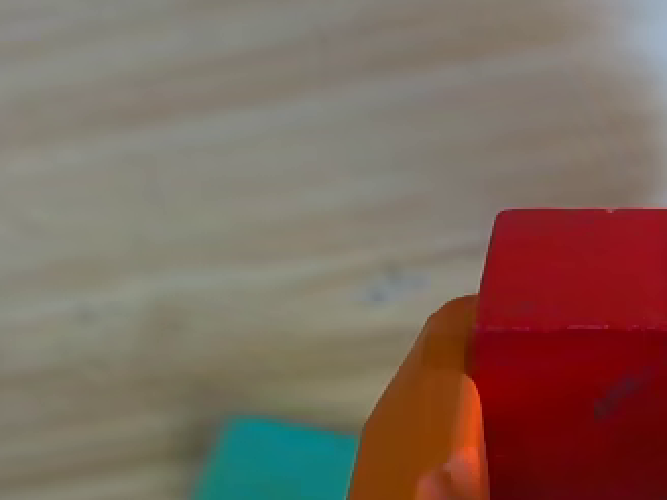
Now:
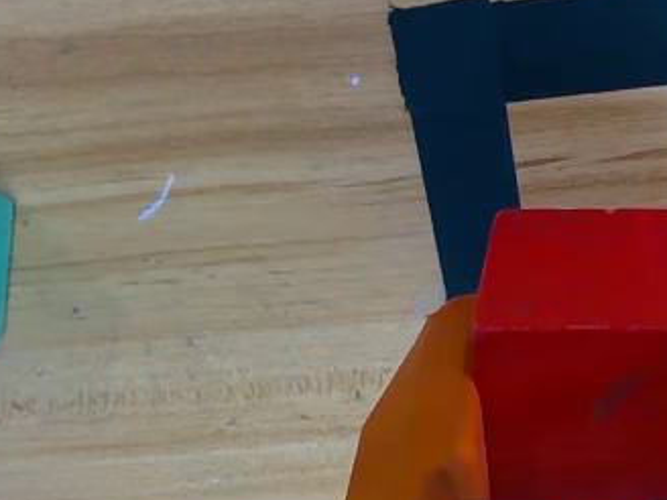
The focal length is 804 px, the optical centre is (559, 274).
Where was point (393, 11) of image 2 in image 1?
out of view
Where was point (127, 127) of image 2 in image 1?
hidden
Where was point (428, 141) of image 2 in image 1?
out of view
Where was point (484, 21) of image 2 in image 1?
out of view
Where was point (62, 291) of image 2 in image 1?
out of view
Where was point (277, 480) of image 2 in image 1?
out of view
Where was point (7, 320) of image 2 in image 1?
out of view
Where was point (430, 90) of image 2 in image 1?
out of view
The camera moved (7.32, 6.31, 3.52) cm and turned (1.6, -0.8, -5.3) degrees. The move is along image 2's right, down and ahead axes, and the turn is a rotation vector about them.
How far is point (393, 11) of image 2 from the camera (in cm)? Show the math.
Match in image 1: out of view, so can't triangulate
Depth ≈ 15.6 cm
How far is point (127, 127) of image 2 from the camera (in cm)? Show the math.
Match in image 1: hidden, so can't triangulate
Depth ≈ 16.7 cm
